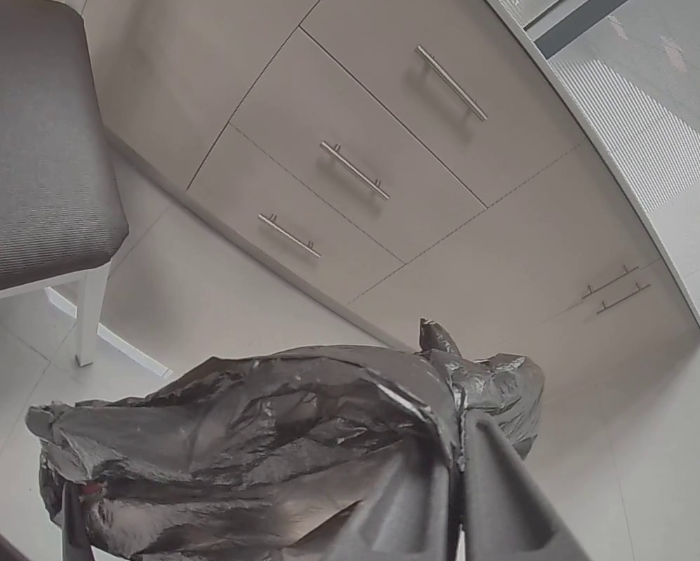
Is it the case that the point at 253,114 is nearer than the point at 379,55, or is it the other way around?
the point at 379,55

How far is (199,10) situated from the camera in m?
0.485

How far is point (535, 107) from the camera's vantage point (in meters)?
0.466

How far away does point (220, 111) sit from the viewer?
0.610 metres

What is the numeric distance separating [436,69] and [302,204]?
1.220 feet

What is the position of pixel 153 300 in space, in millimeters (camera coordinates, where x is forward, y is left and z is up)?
(748, 411, -49)

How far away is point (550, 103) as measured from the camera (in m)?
0.454

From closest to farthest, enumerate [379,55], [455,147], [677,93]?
[379,55] < [455,147] < [677,93]

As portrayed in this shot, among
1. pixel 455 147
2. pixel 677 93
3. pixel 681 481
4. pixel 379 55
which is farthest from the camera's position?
pixel 677 93

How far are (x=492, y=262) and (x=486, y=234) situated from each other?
0.078m

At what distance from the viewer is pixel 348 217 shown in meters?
0.716

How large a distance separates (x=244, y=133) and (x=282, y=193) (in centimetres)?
13.6

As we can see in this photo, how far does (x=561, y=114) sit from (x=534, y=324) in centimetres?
54.7

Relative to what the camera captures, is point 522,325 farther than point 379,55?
Yes

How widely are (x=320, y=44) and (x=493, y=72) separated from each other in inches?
10.48

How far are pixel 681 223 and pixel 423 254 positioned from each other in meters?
1.040

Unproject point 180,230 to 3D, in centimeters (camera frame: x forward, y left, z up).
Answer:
(85.4, 40.5, 10.8)

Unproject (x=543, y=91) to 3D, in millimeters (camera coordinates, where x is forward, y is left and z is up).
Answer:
(443, -282, 283)

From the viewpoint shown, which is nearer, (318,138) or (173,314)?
(318,138)

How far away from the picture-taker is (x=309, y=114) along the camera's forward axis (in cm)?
57.6

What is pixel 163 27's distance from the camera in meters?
0.516

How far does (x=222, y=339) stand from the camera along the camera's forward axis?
81.2cm

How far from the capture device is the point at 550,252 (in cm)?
66.2
